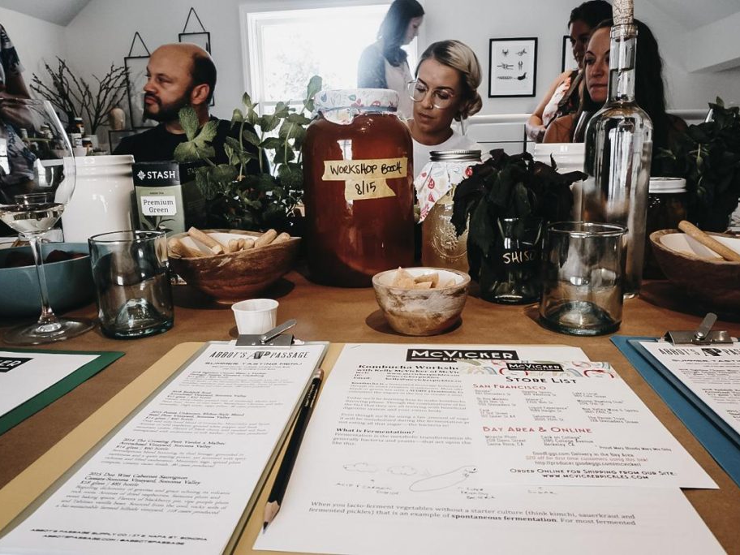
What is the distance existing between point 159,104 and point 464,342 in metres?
2.83

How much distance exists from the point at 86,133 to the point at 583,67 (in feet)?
13.6

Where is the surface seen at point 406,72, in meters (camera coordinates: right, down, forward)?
(0.24, -1.33, 3.43)

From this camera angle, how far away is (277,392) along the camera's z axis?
51cm

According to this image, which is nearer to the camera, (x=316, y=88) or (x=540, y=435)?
(x=540, y=435)

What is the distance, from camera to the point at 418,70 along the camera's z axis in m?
2.98

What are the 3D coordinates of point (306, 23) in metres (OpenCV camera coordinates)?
(-0.53, -2.13, 4.45)

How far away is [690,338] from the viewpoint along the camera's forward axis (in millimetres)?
605

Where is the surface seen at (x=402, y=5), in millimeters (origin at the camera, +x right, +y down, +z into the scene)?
(232, -1965, 3820)

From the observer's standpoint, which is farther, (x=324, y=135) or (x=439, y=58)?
(x=439, y=58)

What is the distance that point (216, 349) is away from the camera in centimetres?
63

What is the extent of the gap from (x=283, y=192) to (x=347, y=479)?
726mm

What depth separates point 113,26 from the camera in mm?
4501

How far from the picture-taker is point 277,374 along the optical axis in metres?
0.55

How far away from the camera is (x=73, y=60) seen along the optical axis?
4.61 metres

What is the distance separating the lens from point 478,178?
2.48 feet

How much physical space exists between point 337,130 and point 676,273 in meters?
0.55

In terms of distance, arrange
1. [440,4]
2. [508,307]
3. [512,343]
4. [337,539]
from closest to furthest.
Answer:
[337,539] < [512,343] < [508,307] < [440,4]

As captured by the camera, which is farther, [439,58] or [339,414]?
[439,58]

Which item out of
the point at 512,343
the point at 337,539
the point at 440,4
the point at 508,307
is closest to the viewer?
the point at 337,539

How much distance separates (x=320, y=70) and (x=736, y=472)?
15.4 ft

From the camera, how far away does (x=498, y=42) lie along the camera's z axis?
4.10 m

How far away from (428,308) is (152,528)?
400 millimetres
